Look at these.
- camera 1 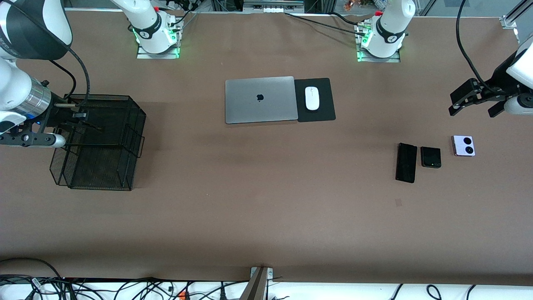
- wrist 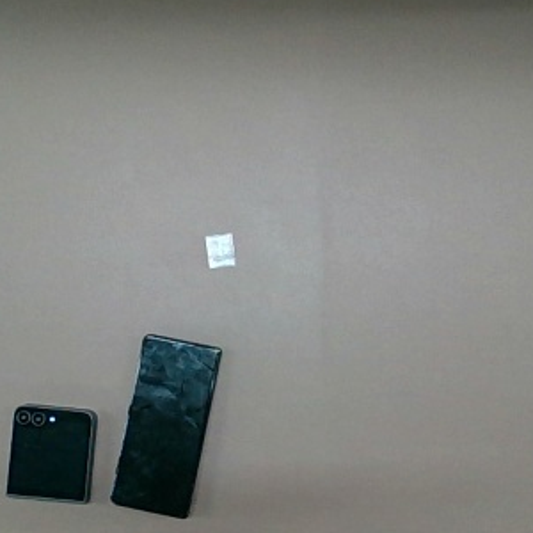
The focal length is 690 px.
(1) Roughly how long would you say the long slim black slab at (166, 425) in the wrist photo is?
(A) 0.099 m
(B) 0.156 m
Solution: B
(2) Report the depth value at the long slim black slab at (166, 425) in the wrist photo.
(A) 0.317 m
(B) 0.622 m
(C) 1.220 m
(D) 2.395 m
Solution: B
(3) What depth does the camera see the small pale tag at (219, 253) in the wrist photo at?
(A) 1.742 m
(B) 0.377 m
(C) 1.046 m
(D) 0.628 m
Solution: D
